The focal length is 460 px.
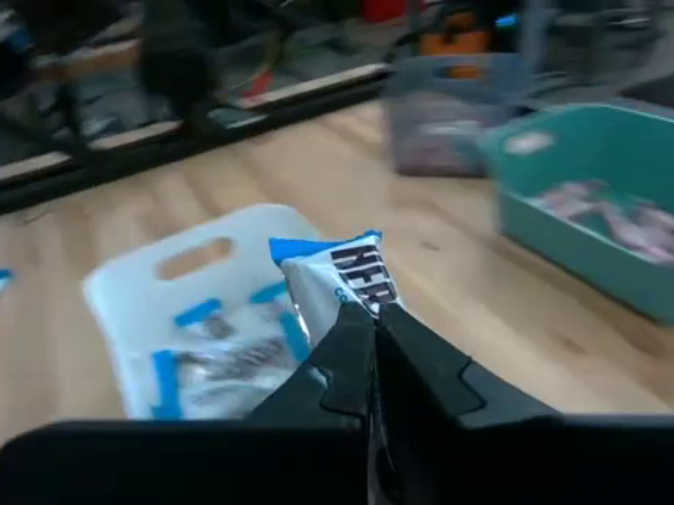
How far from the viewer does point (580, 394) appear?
266 millimetres

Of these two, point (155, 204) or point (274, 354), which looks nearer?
point (274, 354)

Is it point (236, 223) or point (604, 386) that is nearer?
point (604, 386)

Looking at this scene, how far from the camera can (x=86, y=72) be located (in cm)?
137.6

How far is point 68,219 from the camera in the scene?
1.730 ft

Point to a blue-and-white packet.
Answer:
(339, 275)

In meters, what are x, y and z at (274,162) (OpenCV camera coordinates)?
(-0.080, -0.116, 0.585)

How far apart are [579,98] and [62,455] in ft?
10.81

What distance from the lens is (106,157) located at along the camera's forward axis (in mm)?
582

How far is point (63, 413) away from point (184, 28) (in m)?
0.46

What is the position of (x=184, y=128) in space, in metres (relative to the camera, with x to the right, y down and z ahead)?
(-0.211, -0.173, 0.632)

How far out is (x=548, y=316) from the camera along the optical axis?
318 mm

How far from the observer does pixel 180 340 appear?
325 mm

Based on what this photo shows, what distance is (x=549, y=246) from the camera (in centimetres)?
34.9

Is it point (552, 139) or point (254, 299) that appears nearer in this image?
point (254, 299)

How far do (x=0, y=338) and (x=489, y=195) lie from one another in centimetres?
45.3

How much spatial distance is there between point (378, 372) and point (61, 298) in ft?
1.32

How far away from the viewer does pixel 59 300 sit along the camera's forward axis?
40.0cm
